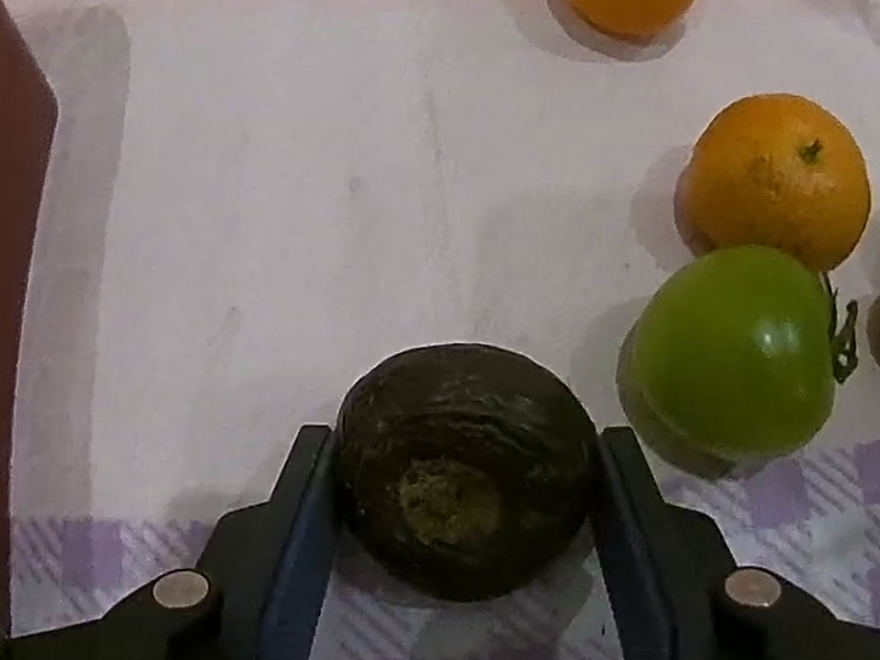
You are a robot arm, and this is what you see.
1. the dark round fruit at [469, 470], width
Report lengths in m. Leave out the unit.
0.040
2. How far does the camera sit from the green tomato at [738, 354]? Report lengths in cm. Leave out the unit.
11.0
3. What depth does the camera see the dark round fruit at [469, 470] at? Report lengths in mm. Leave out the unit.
105
